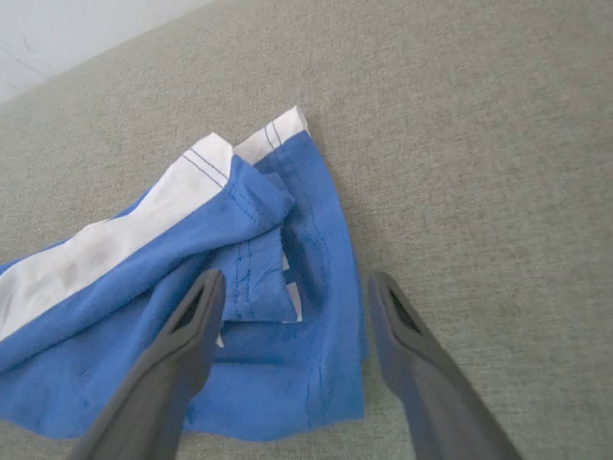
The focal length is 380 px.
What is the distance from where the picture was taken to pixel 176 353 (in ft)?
0.25

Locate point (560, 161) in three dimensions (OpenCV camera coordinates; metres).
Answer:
(0.101, -0.027, 0.152)

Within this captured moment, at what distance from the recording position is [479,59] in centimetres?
18.7

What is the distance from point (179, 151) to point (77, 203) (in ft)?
0.27

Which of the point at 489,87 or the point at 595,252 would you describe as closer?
the point at 595,252

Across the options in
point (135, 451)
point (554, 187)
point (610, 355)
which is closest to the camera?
point (135, 451)

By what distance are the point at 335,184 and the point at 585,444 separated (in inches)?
5.23

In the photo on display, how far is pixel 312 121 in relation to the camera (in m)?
0.20

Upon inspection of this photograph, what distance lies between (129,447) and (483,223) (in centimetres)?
14.0

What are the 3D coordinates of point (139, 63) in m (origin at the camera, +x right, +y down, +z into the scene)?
(-0.145, -0.144, 0.323)

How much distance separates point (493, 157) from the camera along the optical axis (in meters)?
0.16

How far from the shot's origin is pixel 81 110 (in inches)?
12.44

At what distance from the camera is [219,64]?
26.7 cm

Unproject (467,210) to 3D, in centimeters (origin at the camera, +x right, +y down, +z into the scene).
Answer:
(6.5, -0.8, 15.6)

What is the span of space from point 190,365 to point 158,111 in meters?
0.23

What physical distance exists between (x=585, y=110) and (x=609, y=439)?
0.407 ft

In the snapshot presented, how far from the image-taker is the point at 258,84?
9.36 inches

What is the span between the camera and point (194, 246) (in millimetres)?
159

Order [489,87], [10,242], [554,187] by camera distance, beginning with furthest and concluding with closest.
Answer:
[10,242], [489,87], [554,187]

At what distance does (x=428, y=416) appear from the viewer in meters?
0.07

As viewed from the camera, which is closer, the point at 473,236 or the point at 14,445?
the point at 473,236

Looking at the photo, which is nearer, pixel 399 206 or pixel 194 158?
pixel 399 206

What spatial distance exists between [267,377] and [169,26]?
34.9 cm
